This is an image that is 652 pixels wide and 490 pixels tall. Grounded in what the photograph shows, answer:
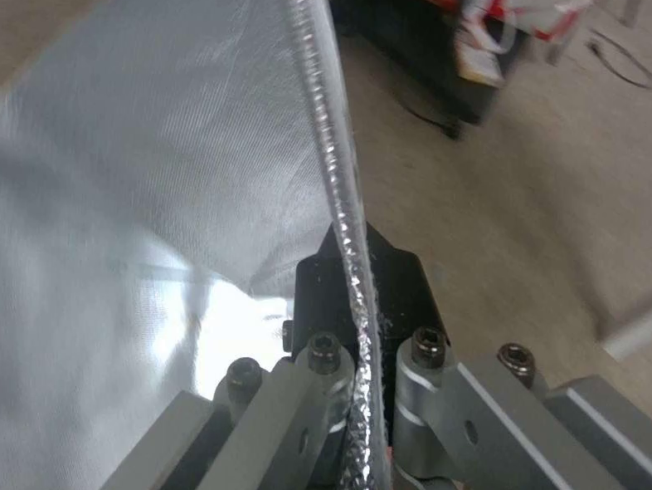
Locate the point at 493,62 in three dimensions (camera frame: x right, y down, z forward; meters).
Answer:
(0.362, -0.296, 0.873)

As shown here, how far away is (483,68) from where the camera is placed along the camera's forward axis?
851 mm

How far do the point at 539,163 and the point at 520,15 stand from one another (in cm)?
25.2

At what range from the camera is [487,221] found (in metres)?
0.808

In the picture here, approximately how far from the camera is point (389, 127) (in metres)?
0.849

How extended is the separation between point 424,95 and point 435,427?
890mm

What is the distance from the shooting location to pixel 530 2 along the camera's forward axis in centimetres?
88.1

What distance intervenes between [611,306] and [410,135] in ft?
1.535

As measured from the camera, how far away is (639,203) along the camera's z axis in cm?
94.7

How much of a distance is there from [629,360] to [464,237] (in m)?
0.349

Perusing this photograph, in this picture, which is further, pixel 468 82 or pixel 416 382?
pixel 468 82

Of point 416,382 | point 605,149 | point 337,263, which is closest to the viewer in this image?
point 416,382

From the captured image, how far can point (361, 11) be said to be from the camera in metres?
0.869

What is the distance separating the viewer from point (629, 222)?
2.975ft

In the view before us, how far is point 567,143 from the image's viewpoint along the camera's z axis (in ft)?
3.208

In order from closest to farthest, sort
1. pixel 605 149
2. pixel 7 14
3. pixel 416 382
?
pixel 416 382 → pixel 7 14 → pixel 605 149

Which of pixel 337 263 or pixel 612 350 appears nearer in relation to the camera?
pixel 337 263

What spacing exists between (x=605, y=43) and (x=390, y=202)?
3.190 feet

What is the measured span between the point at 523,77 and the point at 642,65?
0.512 meters

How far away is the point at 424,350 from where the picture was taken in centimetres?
9.5

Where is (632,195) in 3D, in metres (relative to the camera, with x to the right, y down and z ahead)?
(0.717, -0.087, 0.950)

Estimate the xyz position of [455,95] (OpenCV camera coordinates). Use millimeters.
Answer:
(263, -229, 822)

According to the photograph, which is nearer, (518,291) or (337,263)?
(337,263)
